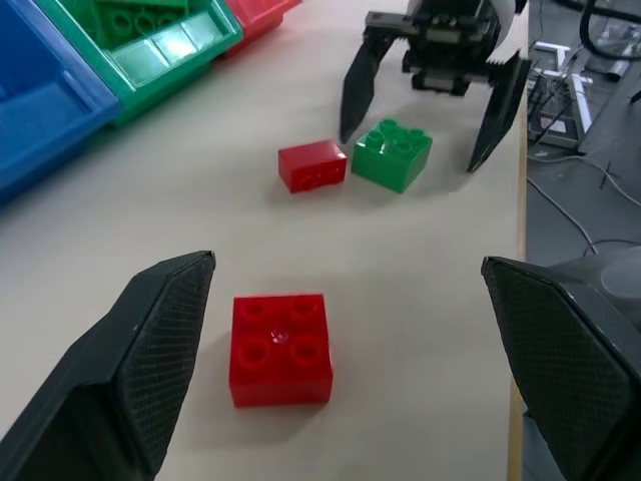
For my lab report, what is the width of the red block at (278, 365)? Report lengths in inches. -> 1.2 inches
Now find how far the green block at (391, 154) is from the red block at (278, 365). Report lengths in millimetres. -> 125 millimetres
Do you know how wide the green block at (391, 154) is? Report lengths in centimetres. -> 3.8 centimetres
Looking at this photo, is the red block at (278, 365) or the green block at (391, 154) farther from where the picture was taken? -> the green block
